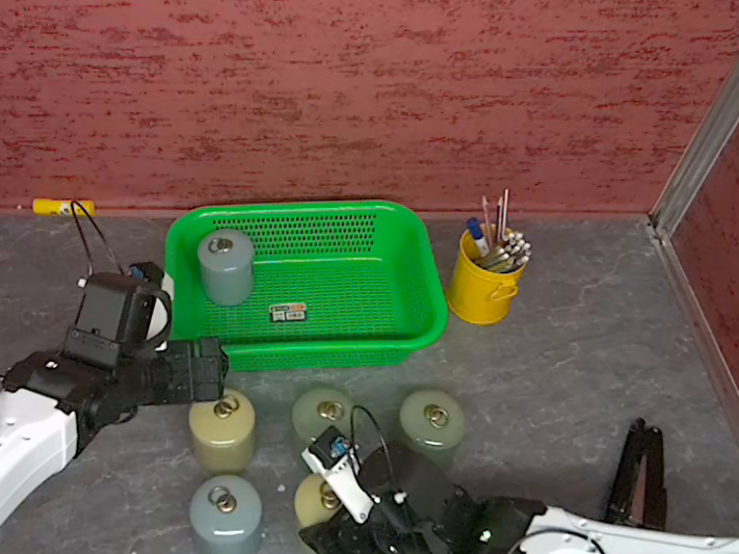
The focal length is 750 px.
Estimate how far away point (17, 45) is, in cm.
103.0
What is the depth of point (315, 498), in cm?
83.2
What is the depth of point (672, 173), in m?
1.205
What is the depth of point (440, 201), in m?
1.256
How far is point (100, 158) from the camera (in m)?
1.190
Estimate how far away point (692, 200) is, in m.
1.212
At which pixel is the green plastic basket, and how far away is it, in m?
(339, 285), 1.144 m
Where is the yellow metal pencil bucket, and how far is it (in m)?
(481, 294), 1.048 m
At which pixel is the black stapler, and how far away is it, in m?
(639, 499), 0.915 m
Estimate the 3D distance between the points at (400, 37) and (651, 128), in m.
0.430
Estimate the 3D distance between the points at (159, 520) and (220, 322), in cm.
30.0
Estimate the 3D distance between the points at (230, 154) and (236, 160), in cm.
1.4
